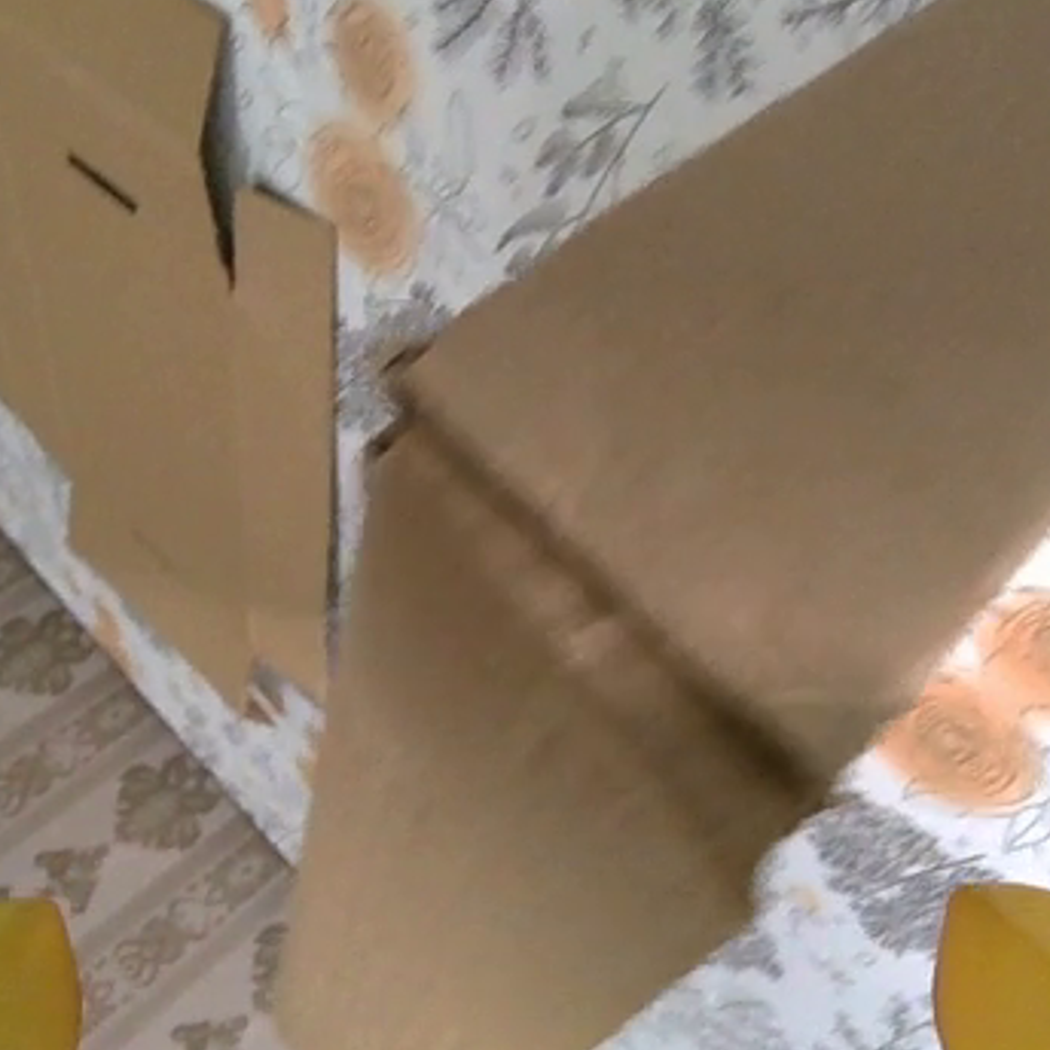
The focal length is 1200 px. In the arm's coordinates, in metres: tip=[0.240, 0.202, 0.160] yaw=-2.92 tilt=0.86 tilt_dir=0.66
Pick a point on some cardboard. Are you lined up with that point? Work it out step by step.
Cardboard: pixel (779, 416)
Spot straight below the gripper: (570, 895)
Error right in the picture ~ -0.002 m
Error up in the picture ~ 0.037 m
Picture right, in the arm's axes = (cos(yaw), sin(yaw)) = (cos(-2.92), sin(-2.92)) = (-0.976, -0.220)
Picture up, in the arm's axes = (-sin(yaw), cos(yaw)) = (0.220, -0.976)
Move = error right * picture right + error up * picture up = -0.002 * (-0.976, -0.220) + 0.037 * (0.220, -0.976) = (0.010, -0.036) m
New position = tip + move = (0.240, 0.202) + (0.010, -0.036) = (0.250, 0.166) m
Distance to move = sqrt(0.010**2 + (-0.036)**2) = 0.037 m
Lined up (within 0.02 m)? 0.037 >= 0.02, so no
